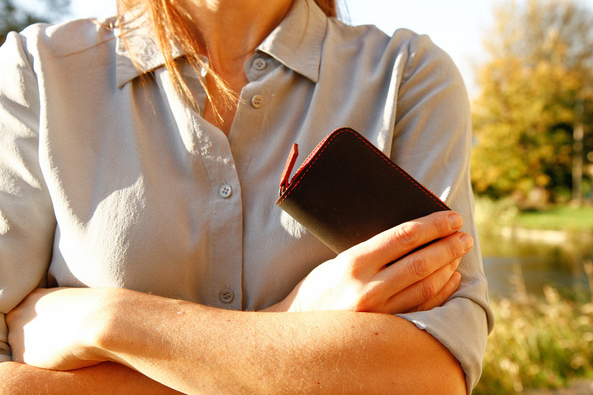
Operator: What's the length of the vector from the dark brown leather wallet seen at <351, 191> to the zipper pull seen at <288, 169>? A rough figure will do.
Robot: 0.05 metres
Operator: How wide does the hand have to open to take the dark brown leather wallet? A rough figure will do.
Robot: 0.08 metres
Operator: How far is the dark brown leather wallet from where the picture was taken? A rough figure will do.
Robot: 0.54 metres
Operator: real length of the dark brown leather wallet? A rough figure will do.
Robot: 0.11 metres
